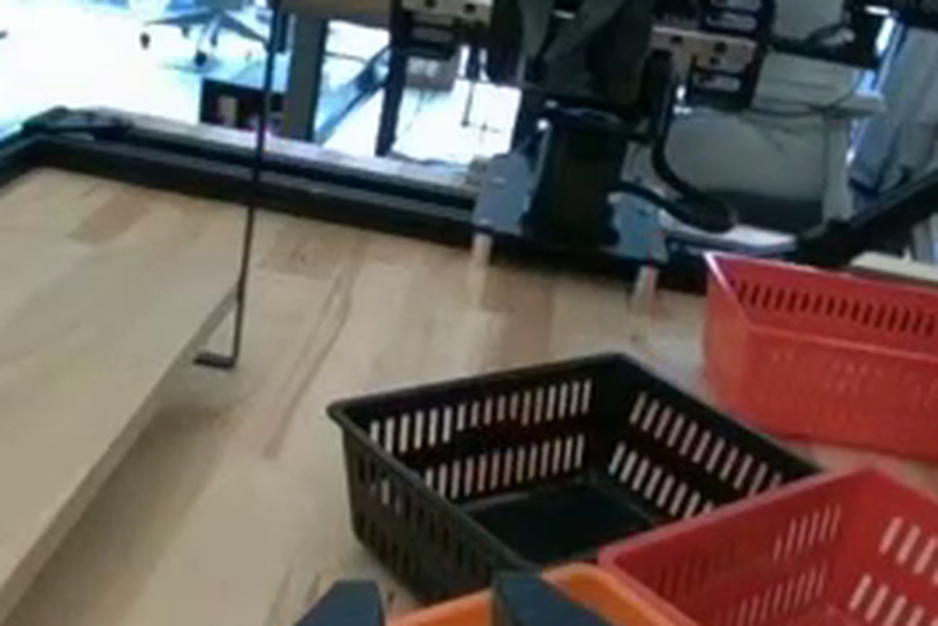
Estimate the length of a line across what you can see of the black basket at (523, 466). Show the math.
True size ≈ 16.8 cm
Opposite edges: (350, 509), (744, 426)
Size in the image = sqrt((744 - 350)^2 + (509 - 426)^2) = 403 px
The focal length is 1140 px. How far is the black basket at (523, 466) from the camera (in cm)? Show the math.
Distance from the camera = focal length * true size / size in the image = 1140 * 16.8 / 403 = 47.5 cm
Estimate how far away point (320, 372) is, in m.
0.58
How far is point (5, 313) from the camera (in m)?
0.50
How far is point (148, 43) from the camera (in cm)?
371.8
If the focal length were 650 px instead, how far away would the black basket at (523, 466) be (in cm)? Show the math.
Distance from the camera = focal length * true size / size in the image = 650 * 16.8 / 403 = 27.1 cm
